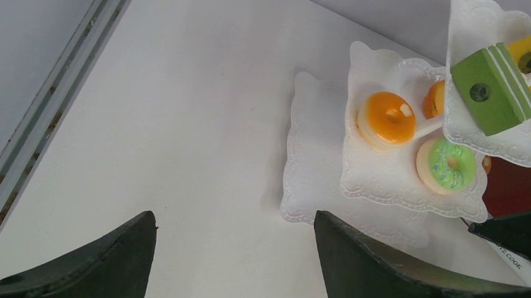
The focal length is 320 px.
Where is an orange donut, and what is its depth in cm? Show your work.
Pixel: (387, 122)
Edges: (362, 106), (412, 136)
Size in the image = √((412 - 362)² + (136 - 106)²) = 58 px
Actual size ≈ 6.5 cm
Depth = focal length × actual size / size in the image = 320 × 6.5 / 58 = 35.9 cm
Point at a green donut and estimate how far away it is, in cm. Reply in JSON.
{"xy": [455, 178], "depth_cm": 36.5}
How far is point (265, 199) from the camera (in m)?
0.47
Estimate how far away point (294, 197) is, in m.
0.47
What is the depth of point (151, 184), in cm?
44.2
